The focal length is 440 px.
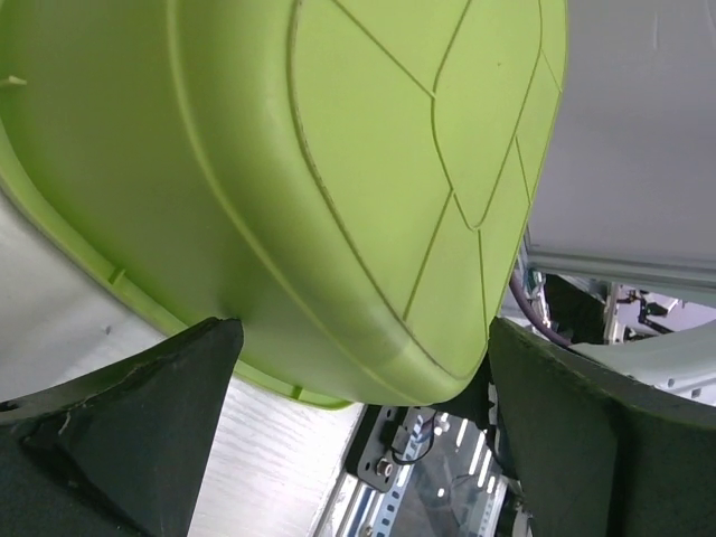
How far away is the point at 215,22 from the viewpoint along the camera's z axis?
3.63 inches

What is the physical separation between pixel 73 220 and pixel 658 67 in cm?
46.4

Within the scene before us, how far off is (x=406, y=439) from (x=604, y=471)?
0.285m

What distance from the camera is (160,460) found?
98 millimetres

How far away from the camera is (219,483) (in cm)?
20.0

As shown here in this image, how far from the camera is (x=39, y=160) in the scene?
0.392ft

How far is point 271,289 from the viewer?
13.1 cm

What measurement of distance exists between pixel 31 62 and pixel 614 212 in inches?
23.25

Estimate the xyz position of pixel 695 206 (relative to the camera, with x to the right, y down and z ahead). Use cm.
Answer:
(37.6, -7.4, 48.4)

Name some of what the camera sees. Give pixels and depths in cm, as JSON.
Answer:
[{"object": "upside-down lime-green tub", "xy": [337, 190], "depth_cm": 11.5}]

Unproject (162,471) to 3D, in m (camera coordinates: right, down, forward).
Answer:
(-0.045, 0.045, 0.100)

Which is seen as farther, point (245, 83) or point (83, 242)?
point (83, 242)

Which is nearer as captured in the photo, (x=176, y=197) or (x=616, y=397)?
(x=616, y=397)

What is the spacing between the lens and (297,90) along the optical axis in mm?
100

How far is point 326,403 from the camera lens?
256mm

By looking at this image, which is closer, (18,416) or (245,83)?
(18,416)

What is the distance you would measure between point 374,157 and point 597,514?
0.099 metres

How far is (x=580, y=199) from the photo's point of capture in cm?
54.7
